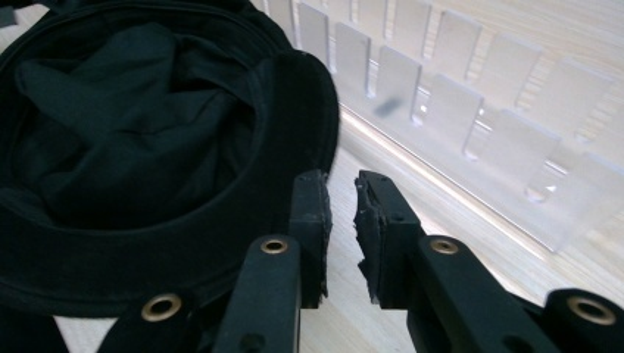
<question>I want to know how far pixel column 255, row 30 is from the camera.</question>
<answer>238 millimetres.</answer>
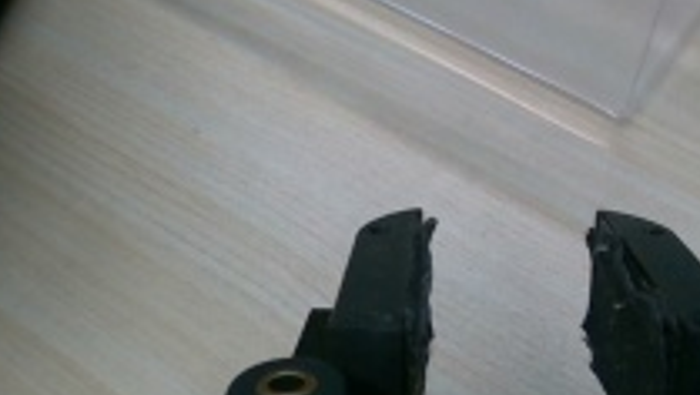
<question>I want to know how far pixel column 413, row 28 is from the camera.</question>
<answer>189 millimetres.</answer>
